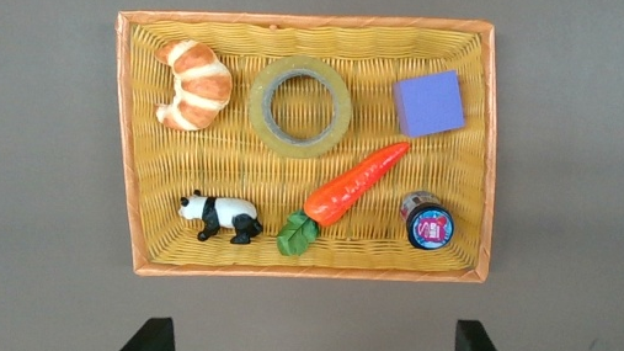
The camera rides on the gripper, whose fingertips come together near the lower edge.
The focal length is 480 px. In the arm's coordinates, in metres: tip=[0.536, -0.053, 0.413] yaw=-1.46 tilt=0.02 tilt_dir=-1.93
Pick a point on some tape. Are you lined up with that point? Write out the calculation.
Tape: pixel (284, 69)
Spot straight below the gripper: (331, 191)
Gap right in the image: about -0.047 m
Gap up in the image: about 0.135 m
Image right, in the arm's axes = (cos(yaw), sin(yaw)) = (cos(-1.46), sin(-1.46)) = (0.111, -0.994)
Image up, in the arm's axes = (-sin(yaw), cos(yaw)) = (0.994, 0.111)
Move = gap right * image right + gap up * image up = -0.047 * (0.111, -0.994) + 0.135 * (0.994, 0.111) = (0.129, 0.062) m
Target = tip + move = (0.536, -0.053) + (0.129, 0.062) = (0.665, 0.009) m
Length of the move = sqrt(0.129^2 + 0.062^2) = 0.143 m
Lined up (within 0.02 m)? 0.143 >= 0.02, so no
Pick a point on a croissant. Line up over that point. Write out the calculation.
Croissant: pixel (202, 79)
Spot straight below the gripper: (331, 191)
Gap right in the image: about -0.136 m
Gap up in the image: about 0.126 m
Image right, in the arm's axes = (cos(yaw), sin(yaw)) = (cos(-1.46), sin(-1.46)) = (0.111, -0.994)
Image up, in the arm's axes = (-sin(yaw), cos(yaw)) = (0.994, 0.111)
Move = gap right * image right + gap up * image up = -0.136 * (0.111, -0.994) + 0.126 * (0.994, 0.111) = (0.110, 0.149) m
Target = tip + move = (0.536, -0.053) + (0.110, 0.149) = (0.646, 0.096) m
Length of the move = sqrt(0.110^2 + 0.149^2) = 0.185 m
Lined up before moving (within 0.02 m)? 0.185 >= 0.02, so no
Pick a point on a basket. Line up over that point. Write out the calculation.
Basket: pixel (224, 161)
Spot straight below the gripper: (331, 191)
Gap right in the image: about -0.128 m
Gap up in the image: about 0.032 m
Image right, in the arm's axes = (cos(yaw), sin(yaw)) = (cos(-1.46), sin(-1.46)) = (0.111, -0.994)
Image up, in the arm's axes = (-sin(yaw), cos(yaw)) = (0.994, 0.111)
Move = gap right * image right + gap up * image up = -0.128 * (0.111, -0.994) + 0.032 * (0.994, 0.111) = (0.018, 0.131) m
Target = tip + move = (0.536, -0.053) + (0.018, 0.131) = (0.554, 0.078) m
Length of the move = sqrt(0.018^2 + 0.131^2) = 0.132 m
Lined up before moving (within 0.02 m)? 0.132 >= 0.02, so no
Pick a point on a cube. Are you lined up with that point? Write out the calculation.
Cube: pixel (430, 107)
Spot straight below the gripper: (331, 191)
Gap right in the image: about 0.107 m
Gap up in the image: about 0.091 m
Image right, in the arm's axes = (cos(yaw), sin(yaw)) = (cos(-1.46), sin(-1.46)) = (0.111, -0.994)
Image up, in the arm's axes = (-sin(yaw), cos(yaw)) = (0.994, 0.111)
Move = gap right * image right + gap up * image up = 0.107 * (0.111, -0.994) + 0.091 * (0.994, 0.111) = (0.102, -0.096) m
Target = tip + move = (0.536, -0.053) + (0.102, -0.096) = (0.638, -0.149) m
Length of the move = sqrt(0.102^2 + (-0.096)^2) = 0.140 m
Lined up (within 0.02 m)? 0.140 >= 0.02, so no
